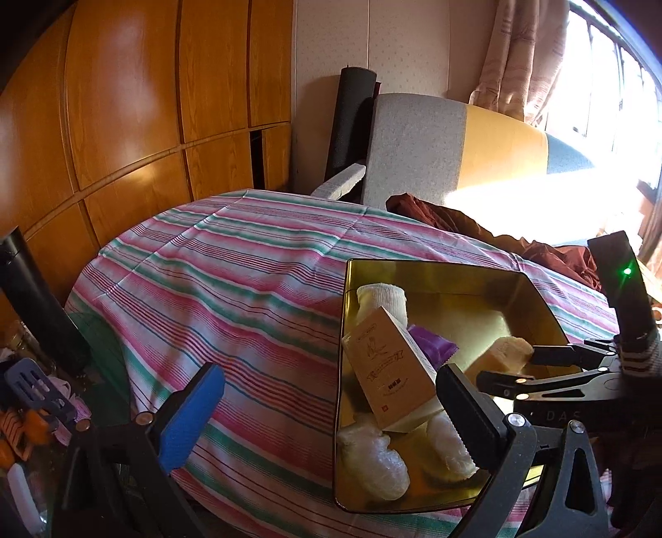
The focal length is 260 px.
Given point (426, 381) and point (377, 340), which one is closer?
point (426, 381)

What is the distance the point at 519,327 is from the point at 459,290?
10.9 cm

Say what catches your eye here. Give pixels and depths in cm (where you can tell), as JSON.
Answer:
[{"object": "yellow sponge", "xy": [503, 356], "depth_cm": 17.6}, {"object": "gold metal tray", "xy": [538, 290]}, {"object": "striped cloth", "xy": [232, 282], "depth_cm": 35.8}, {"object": "white carton", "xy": [389, 377], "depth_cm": 18.0}, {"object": "armchair", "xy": [418, 145], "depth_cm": 83.7}]

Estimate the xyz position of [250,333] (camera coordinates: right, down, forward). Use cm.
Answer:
(-9.1, 5.1, 28.2)

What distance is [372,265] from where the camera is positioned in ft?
1.044

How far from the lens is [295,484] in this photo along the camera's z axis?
0.525ft

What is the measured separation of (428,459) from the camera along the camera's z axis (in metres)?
0.174

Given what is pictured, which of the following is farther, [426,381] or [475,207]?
[475,207]

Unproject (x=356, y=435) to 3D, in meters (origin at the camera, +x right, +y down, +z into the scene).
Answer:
(0.020, 0.107, 0.164)

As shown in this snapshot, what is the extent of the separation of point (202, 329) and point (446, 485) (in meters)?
0.307

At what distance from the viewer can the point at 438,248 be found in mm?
434

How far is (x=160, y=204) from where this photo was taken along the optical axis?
633 millimetres

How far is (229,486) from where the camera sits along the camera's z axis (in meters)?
0.153

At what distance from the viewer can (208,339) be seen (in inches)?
10.67

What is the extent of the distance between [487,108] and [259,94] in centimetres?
102.3

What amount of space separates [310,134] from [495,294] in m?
1.262

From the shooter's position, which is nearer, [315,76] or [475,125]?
[475,125]

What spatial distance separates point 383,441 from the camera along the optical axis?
0.159 meters
